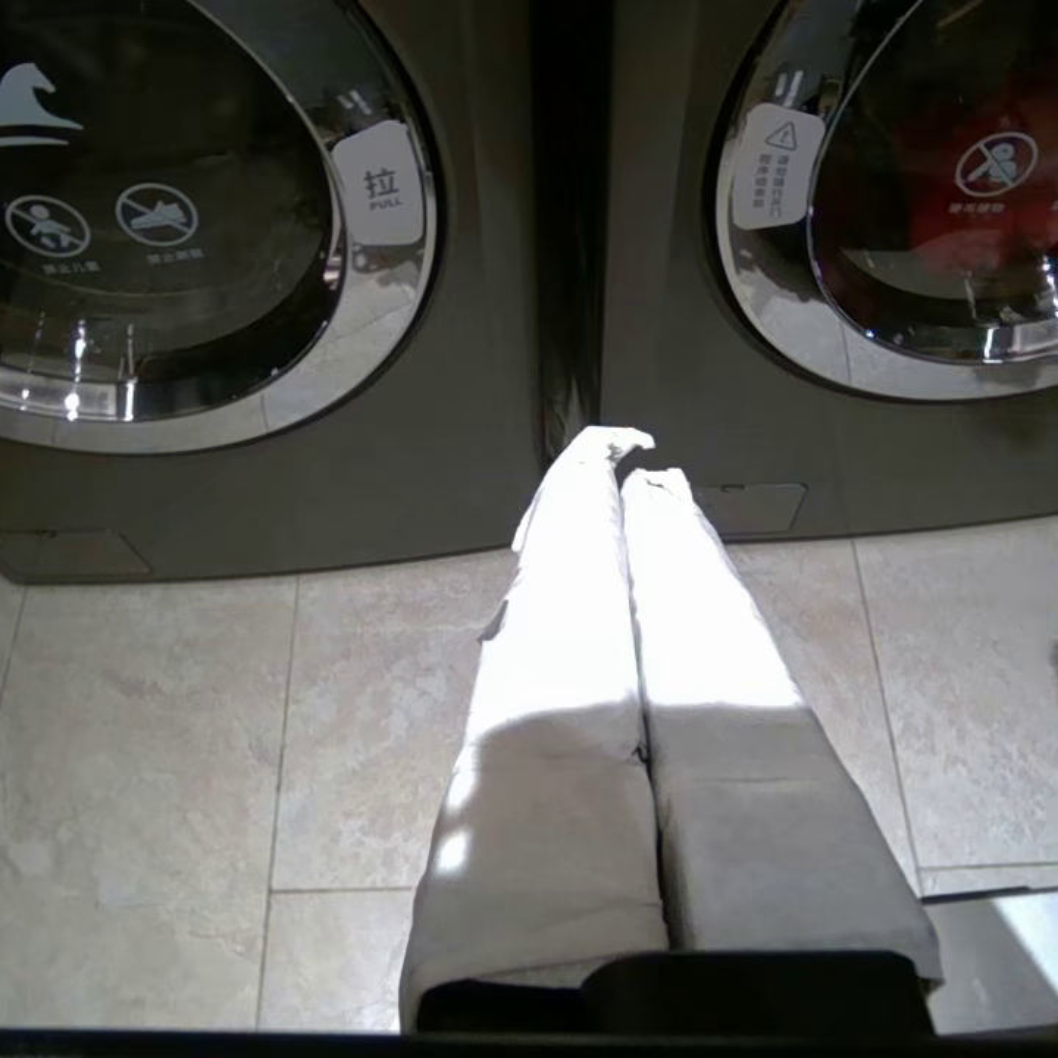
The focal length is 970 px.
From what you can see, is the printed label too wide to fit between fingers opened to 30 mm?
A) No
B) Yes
B)
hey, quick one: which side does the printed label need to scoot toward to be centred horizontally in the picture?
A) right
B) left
B)
